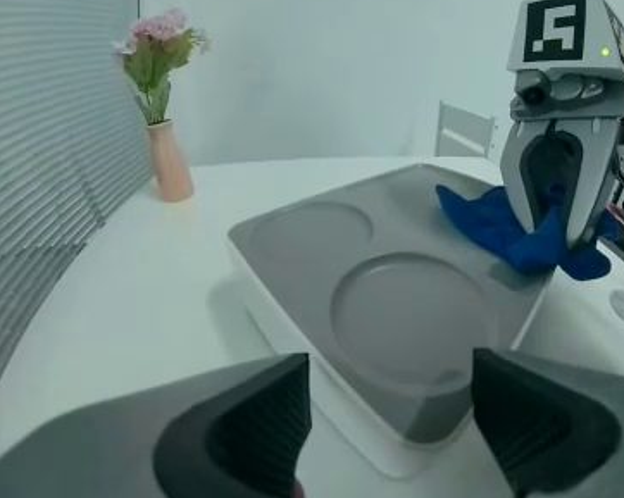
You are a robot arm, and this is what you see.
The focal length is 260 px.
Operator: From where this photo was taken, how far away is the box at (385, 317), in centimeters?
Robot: 12.4 cm
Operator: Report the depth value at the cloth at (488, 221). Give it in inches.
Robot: 6.5 in
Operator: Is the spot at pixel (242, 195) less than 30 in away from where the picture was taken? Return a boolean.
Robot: true
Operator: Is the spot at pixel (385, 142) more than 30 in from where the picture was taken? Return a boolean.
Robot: true
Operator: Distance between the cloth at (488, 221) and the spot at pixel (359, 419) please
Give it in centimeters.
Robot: 16.0 cm
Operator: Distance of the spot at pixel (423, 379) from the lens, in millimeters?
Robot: 98 mm
